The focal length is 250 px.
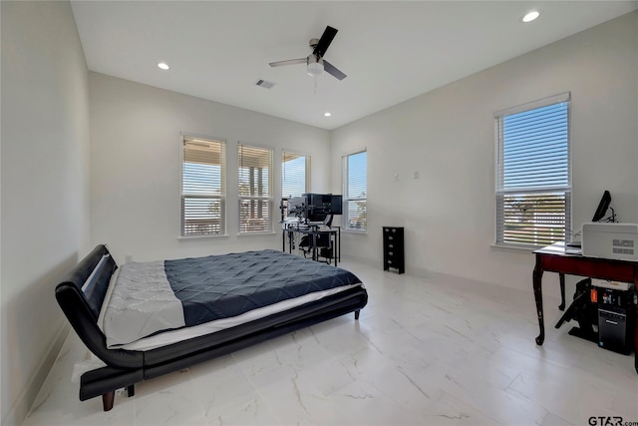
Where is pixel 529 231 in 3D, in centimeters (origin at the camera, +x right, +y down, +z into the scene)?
(265, 24, 316)

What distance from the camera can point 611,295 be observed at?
2.03 m

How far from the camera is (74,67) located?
2.70 metres

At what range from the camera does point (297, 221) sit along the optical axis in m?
5.21

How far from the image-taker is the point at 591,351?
203 centimetres

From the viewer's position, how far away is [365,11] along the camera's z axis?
8.16 ft

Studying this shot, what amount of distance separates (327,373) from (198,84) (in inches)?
170

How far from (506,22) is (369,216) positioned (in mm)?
3531

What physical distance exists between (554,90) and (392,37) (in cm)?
200

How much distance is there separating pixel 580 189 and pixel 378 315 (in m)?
2.63

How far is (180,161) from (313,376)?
405 centimetres

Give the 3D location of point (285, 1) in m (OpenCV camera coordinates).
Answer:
(-0.31, -1.99, 2.37)

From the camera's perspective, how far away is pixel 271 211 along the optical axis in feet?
17.7

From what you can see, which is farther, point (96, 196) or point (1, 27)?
point (96, 196)

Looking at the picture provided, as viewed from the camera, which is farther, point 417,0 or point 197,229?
point 197,229

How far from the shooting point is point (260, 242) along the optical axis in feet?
17.1

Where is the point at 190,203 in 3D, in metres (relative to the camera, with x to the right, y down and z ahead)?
(-2.28, -0.18, 4.47)

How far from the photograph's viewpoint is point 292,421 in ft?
4.56

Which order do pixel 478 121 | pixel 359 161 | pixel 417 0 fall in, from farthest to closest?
pixel 359 161, pixel 478 121, pixel 417 0

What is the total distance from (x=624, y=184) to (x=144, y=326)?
4346mm

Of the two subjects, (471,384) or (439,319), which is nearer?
(471,384)

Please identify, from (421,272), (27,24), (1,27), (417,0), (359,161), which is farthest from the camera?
(359,161)

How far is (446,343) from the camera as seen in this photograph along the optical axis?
2.19 metres
